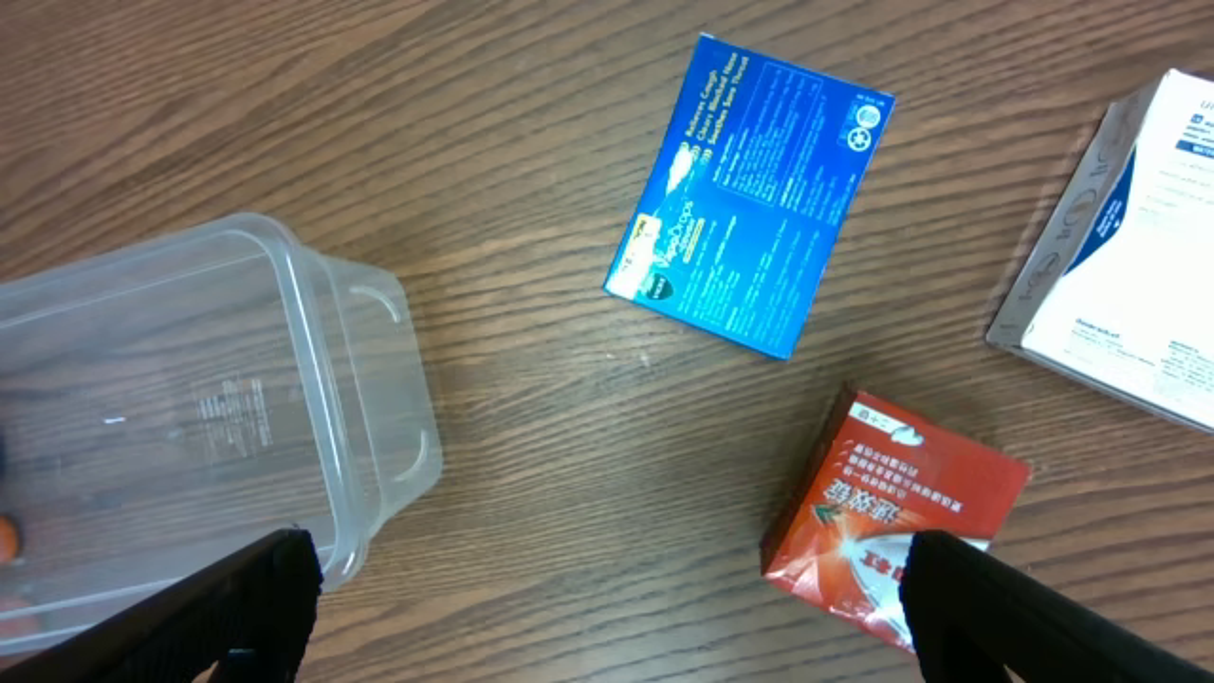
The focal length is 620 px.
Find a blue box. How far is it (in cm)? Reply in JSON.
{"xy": [772, 133], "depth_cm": 24.6}
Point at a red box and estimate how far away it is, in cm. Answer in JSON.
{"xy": [903, 480], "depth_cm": 23.9}
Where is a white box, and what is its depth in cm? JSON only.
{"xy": [1106, 313], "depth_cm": 22.1}
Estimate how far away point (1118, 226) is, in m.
0.218
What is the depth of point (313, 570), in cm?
9.6
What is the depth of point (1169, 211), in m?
0.214
